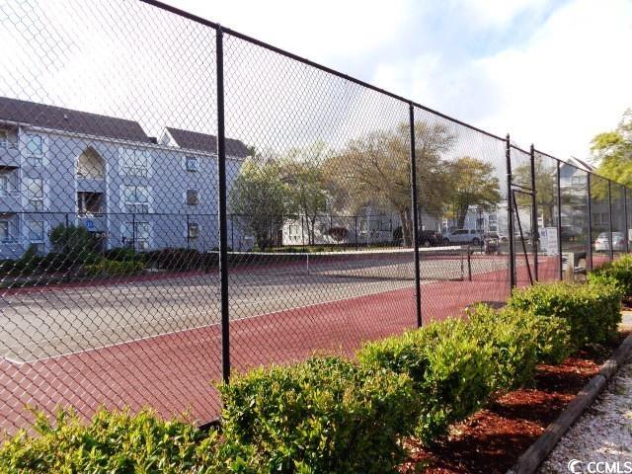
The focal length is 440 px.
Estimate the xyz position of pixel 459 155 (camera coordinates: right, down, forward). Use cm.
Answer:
(220, -125, 681)

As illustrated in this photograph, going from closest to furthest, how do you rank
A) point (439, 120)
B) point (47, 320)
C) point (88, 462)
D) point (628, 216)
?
point (88, 462) < point (439, 120) < point (47, 320) < point (628, 216)

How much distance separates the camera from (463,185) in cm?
891

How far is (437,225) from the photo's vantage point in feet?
23.8

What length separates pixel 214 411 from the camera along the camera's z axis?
423 cm

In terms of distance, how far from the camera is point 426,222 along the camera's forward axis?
6707 mm

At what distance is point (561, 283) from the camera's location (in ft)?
19.0

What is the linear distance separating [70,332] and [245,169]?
6.01m

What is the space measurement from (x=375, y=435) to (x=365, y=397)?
7.2 inches

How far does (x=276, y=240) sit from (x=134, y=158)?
2.90m

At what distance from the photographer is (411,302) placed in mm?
10117

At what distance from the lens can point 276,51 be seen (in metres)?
3.37

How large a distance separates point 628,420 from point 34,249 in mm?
6634

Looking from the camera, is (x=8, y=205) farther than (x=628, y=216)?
No

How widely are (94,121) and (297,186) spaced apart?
2.71 meters

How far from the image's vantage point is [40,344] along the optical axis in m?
7.72

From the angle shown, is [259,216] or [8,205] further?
[259,216]

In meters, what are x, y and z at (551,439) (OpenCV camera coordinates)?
(1.70, 1.46, 3.20)

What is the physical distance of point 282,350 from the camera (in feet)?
21.0

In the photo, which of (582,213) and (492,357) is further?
(582,213)

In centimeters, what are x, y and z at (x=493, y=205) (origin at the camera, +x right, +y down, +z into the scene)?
(342, -60, 855)

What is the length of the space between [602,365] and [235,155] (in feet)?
14.5

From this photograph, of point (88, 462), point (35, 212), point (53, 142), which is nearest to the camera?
point (88, 462)
